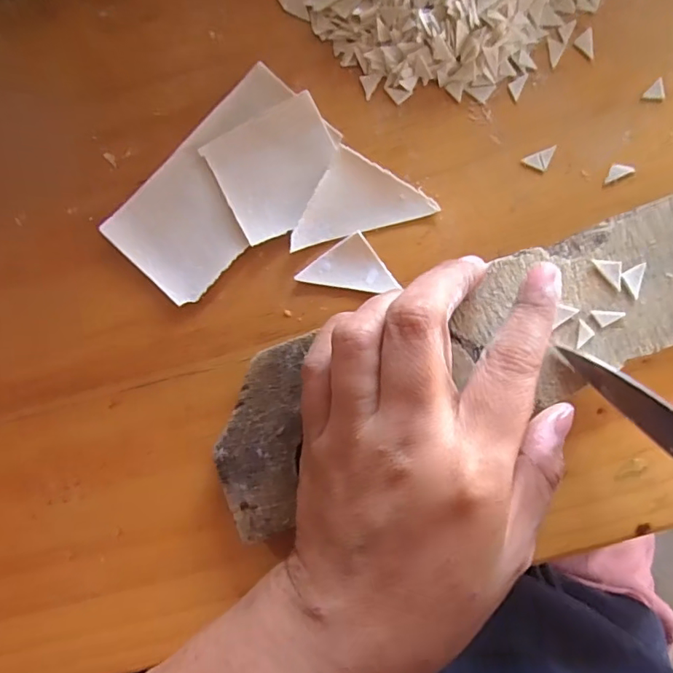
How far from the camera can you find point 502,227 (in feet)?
0.72

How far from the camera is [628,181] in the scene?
0.721 ft

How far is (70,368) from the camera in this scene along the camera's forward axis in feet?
0.73

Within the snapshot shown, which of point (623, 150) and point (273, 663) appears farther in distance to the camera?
point (623, 150)

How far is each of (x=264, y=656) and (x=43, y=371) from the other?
14.5cm

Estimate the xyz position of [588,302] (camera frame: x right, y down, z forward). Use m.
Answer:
(0.099, -0.013, 0.205)

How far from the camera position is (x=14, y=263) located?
221 mm

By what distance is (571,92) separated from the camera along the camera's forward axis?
22.2 centimetres

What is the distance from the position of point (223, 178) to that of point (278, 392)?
0.09m

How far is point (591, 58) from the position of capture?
0.22 metres

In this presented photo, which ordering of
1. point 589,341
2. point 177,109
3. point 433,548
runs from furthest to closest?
point 177,109 > point 589,341 > point 433,548

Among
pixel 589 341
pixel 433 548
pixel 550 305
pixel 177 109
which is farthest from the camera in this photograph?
pixel 177 109

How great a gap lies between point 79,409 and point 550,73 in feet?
0.81

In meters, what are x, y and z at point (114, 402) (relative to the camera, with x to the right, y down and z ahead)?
(-0.094, 0.028, 0.222)

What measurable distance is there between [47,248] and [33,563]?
0.13m

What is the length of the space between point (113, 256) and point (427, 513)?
0.16 metres

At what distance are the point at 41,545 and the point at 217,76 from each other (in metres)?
0.21

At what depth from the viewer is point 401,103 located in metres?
0.22

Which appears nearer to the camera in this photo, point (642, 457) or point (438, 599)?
point (438, 599)

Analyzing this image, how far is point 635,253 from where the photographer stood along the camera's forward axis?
205 mm

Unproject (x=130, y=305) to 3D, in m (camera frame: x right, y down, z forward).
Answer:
(-0.087, -0.013, 0.221)

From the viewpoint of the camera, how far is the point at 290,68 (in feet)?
0.73

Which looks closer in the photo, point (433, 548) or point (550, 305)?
point (433, 548)
